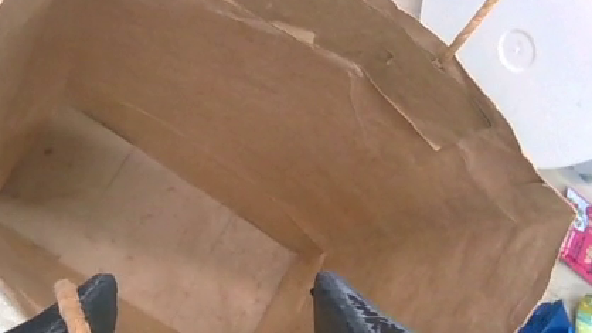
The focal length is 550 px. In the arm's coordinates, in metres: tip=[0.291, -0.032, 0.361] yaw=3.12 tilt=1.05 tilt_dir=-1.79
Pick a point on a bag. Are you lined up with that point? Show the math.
Bag: at (201, 121)
Spot straight below the gripper: (99, 291)
Error right in the picture ≈ 0.055 m
Error up in the picture ≈ 0.119 m
Picture right, in the arm's axes = (cos(yaw), sin(yaw)) = (cos(3.12), sin(3.12)) = (-1.000, 0.022)
Picture up, in the arm's axes = (-sin(yaw), cos(yaw)) = (-0.022, -1.000)
Move = error right · picture right + error up · picture up = 0.055 · (-1.000, 0.022) + 0.119 · (-0.022, -1.000) = (-0.058, -0.118) m
New position = tip + move = (0.291, -0.032) + (-0.058, -0.118) = (0.233, -0.150) m
Distance to move = √((-0.058)² + (-0.118)²) = 0.131 m
Lined up (within 0.02 m)? 0.131 ≥ 0.02, so no
